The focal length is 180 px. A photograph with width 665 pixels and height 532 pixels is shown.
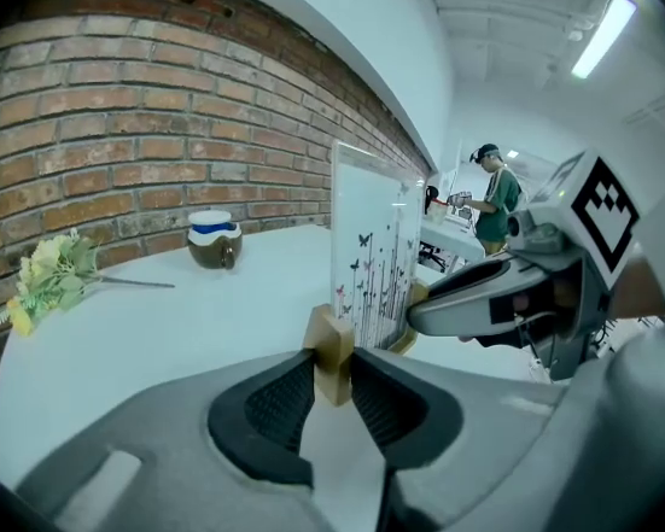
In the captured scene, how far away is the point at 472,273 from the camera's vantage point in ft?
0.483

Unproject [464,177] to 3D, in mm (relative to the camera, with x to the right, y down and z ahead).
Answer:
(2818, -1883, 3149)

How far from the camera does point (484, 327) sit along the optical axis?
91 millimetres

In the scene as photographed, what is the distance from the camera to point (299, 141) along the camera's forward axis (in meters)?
0.579

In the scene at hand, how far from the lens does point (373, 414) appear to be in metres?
0.086

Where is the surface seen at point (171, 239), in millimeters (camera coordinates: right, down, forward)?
(-419, -66, 386)

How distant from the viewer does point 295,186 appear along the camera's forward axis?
65.0cm

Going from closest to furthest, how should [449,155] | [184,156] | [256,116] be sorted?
[184,156]
[256,116]
[449,155]

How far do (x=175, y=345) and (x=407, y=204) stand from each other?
25.5 centimetres

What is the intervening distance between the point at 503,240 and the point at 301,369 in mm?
1855

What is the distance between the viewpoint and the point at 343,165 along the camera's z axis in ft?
0.245

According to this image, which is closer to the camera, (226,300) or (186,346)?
(186,346)

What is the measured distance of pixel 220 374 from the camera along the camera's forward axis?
72mm

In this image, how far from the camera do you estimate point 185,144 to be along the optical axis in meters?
0.319

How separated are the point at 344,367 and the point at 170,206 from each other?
0.523m

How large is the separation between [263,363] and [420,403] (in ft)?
0.249

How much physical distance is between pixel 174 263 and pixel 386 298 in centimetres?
36.6

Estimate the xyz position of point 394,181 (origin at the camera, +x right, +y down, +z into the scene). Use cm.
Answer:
(3.7, -5.1, 10.1)

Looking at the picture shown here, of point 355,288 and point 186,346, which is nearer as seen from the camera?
point 355,288

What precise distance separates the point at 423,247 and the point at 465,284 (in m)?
3.044

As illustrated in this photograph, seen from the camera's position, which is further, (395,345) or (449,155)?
(449,155)

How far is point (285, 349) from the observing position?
0.610ft

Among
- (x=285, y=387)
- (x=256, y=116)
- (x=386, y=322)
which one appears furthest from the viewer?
(x=256, y=116)
